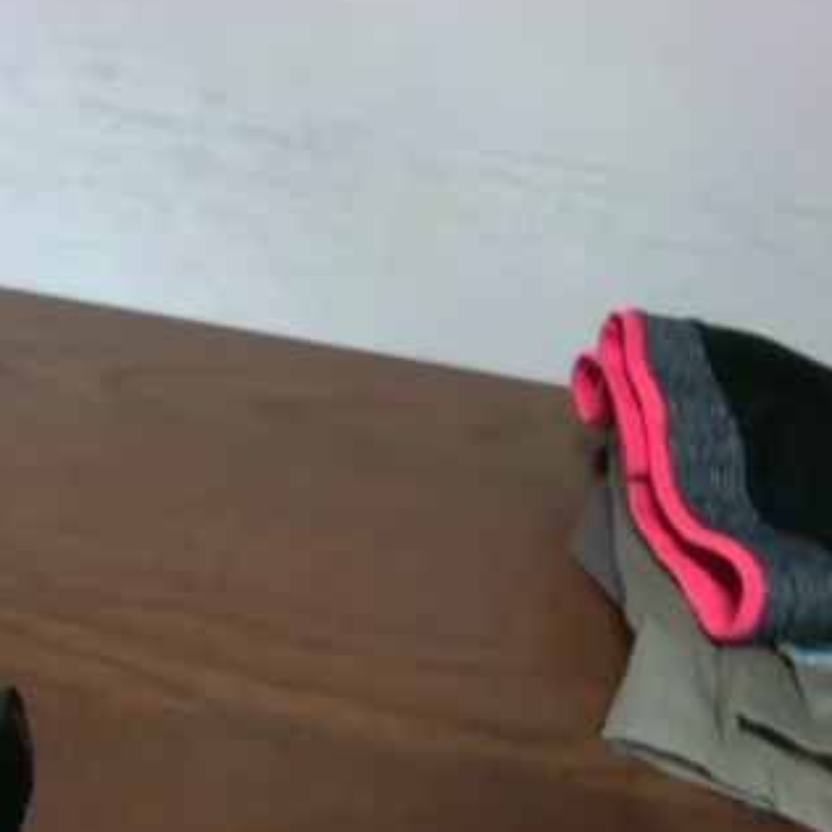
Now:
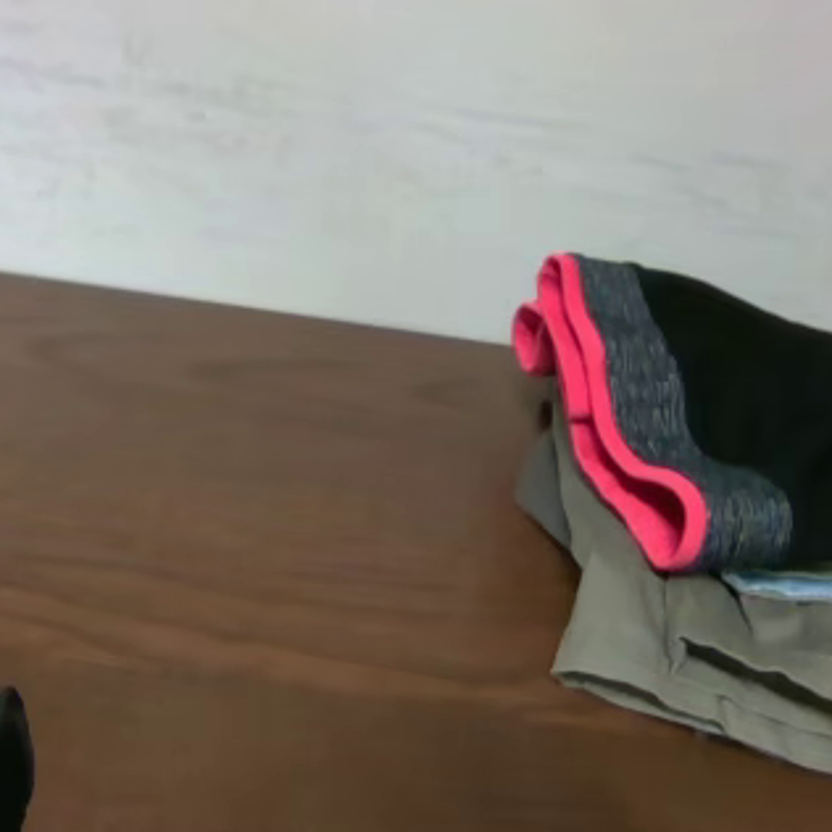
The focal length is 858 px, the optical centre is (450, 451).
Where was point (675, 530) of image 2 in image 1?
[731, 600]
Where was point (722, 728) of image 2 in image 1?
[773, 803]
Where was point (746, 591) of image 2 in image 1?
[801, 661]
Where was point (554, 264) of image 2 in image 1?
[616, 320]
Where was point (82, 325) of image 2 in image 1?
[152, 356]
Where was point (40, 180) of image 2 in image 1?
[118, 214]
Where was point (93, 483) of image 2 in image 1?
[159, 520]
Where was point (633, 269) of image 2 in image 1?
[695, 327]
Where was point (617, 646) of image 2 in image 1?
[669, 715]
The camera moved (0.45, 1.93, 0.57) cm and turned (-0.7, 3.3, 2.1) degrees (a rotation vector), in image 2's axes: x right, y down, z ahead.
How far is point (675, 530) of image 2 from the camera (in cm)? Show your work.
Same point in image 1: (731, 600)
Lens distortion: small
With the camera's turn undone = (731, 600) rotated by (0.7, -3.3, -2.1) degrees = (682, 577)
Parallax in y = 577 - 530 = 47 px
Pixels from centre = 577 - 451 = 126 px
Depth = (focal length * move down - pixels from centre * move ahead) / parallax = (858 * 1.93 - 126 * 0.57) / 47 = (1655.94 - 71.82) / 47 = 1584.12 / 47 = 33.7 cm
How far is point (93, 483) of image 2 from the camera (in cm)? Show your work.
Same point in image 1: (159, 520)
Lens distortion: small
With the camera's turn undone = (159, 520) rotated by (0.7, -3.3, -2.1) degrees = (106, 523)
Parallax in y = 523 - 483 = 40 px
Pixels from centre = 523 - 451 = 72 px
Depth = (focal length * move down - pixels from centre * move ahead) / parallax = (858 * 1.93 - 72 * 0.57) / 40 = (1655.94 - 41.04) / 40 = 1614.9 / 40 = 40.4 cm
